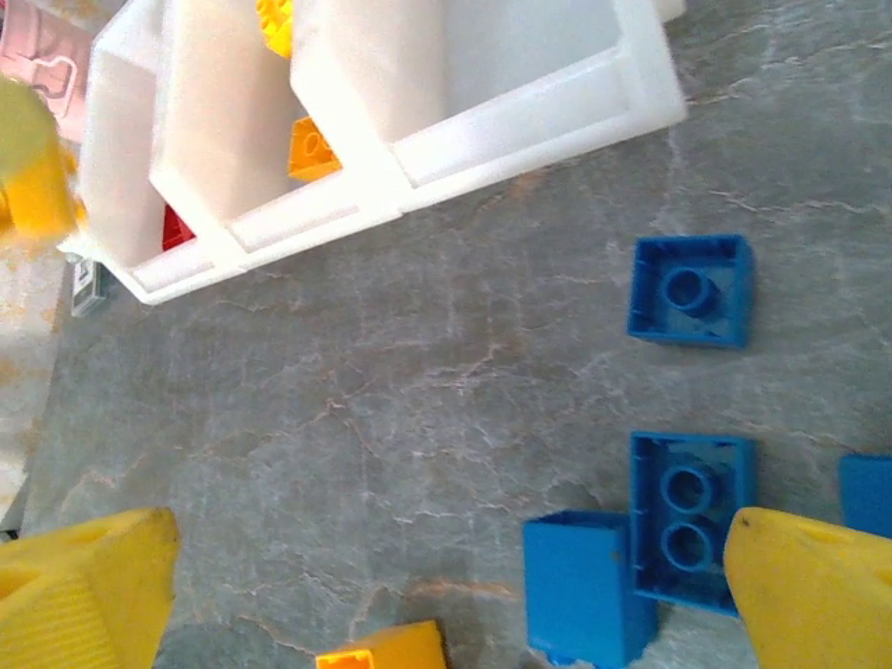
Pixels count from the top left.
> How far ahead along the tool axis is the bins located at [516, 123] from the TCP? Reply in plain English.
For the fingertips to be even with the bins located at [516, 123], the arm must advance 13.5 cm.
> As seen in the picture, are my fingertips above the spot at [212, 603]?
Yes.
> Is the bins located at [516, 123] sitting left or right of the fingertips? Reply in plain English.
To center on the bins located at [516, 123], the arm must translate right.
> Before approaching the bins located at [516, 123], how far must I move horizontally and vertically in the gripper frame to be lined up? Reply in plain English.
In the gripper frame, pointing the fingers straight at the bins located at [516, 123] calls for a shift of 2.2 cm to the right and 5.4 cm up.
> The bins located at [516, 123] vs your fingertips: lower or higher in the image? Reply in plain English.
The bins located at [516, 123] is higher in the image.
